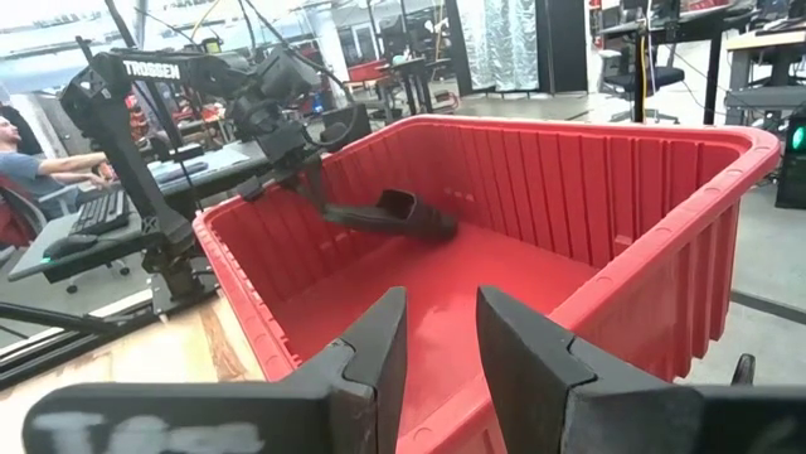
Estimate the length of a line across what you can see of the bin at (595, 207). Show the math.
Actual size ≈ 49.4 cm
Edge pixels: (217, 275), (728, 297)
Size in pixels = √((728 − 217)² + (297 − 275)²) = 511 px
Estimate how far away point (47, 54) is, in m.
3.754
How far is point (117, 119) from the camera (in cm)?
67.2
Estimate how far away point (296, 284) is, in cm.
72.4
